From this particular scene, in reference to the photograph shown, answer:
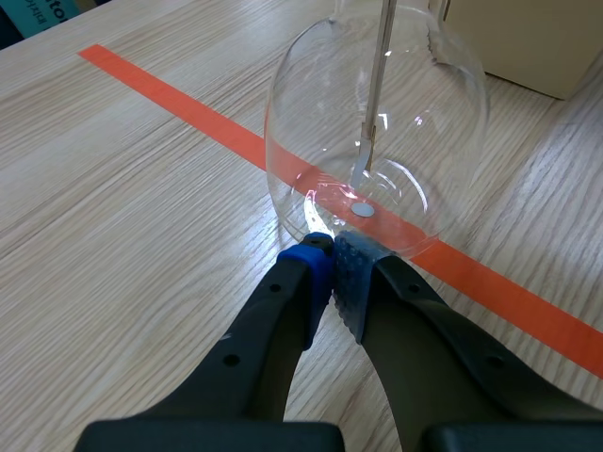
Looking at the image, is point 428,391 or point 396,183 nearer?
point 428,391

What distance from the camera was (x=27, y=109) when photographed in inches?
10.43

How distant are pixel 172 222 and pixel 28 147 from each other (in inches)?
5.05

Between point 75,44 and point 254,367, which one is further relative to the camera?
point 75,44

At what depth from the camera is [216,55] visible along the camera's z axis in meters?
0.292

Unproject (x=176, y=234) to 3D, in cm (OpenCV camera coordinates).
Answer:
(-6.8, 0.0, 19.7)

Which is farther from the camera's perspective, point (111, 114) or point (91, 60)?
point (91, 60)

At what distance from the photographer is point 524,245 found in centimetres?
18.4

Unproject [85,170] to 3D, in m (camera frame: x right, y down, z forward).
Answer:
(-0.136, -0.039, 0.227)

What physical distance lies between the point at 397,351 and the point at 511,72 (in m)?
0.236

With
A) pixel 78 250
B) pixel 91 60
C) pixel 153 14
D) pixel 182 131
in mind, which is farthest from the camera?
pixel 153 14

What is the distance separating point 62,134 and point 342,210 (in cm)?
19.9

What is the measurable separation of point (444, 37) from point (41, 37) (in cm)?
33.9

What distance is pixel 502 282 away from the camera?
17.3 centimetres

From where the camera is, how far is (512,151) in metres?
0.221

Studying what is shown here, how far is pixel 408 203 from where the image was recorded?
195 mm

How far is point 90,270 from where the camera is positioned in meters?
0.187

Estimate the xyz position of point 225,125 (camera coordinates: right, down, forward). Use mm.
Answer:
(-52, -71, 244)

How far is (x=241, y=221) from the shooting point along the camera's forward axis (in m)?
0.199

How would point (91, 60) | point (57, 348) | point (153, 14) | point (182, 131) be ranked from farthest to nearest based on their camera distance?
point (153, 14)
point (91, 60)
point (182, 131)
point (57, 348)

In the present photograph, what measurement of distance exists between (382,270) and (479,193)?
12.0cm

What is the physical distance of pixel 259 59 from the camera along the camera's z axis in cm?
28.5
